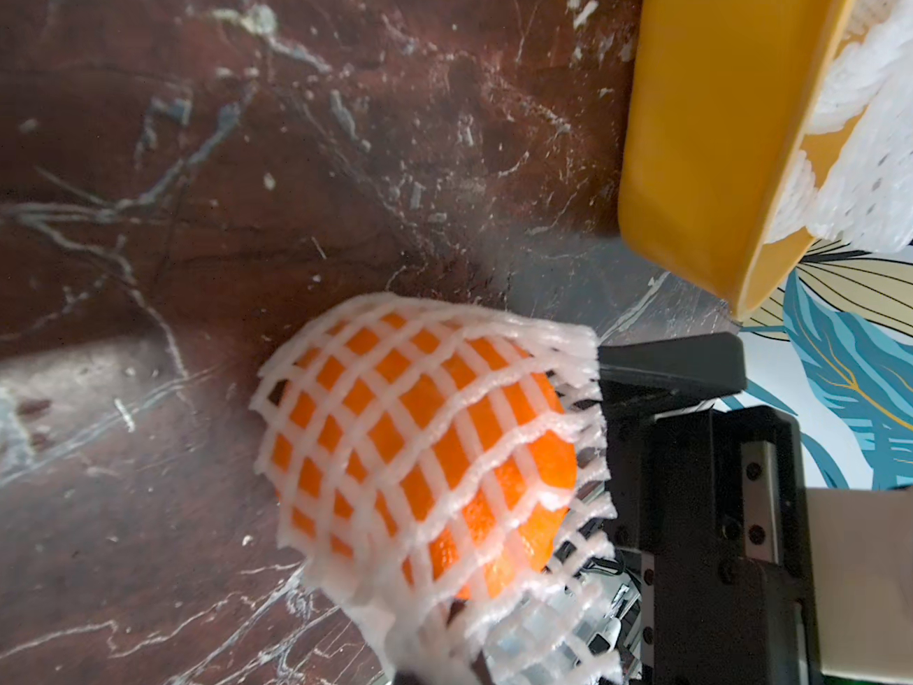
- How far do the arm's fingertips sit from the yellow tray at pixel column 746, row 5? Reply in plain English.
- The gap is 17.5 cm.
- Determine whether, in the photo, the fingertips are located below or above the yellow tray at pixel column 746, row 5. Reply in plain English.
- The fingertips appear below the yellow tray at pixel column 746, row 5 in the photo.
